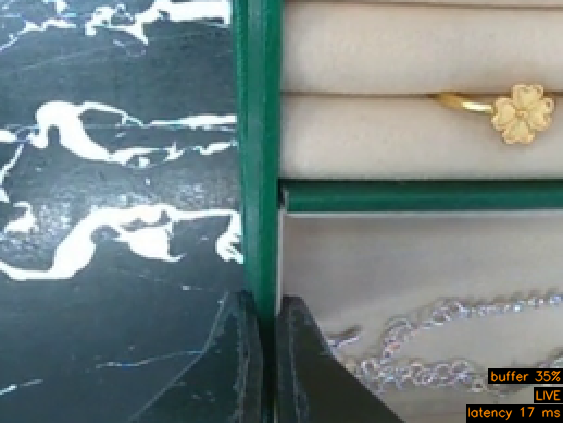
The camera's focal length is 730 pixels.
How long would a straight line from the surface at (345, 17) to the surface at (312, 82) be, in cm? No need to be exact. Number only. 1
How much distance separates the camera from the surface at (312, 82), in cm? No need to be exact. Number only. 12
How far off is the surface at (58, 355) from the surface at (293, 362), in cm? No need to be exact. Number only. 19
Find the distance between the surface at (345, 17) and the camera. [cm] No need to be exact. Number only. 11
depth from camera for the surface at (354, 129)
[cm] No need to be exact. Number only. 12
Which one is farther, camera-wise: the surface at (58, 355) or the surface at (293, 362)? surface at (58, 355)
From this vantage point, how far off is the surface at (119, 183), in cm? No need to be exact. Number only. 24
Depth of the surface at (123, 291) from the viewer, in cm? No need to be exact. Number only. 26
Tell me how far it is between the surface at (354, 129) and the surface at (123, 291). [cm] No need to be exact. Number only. 17
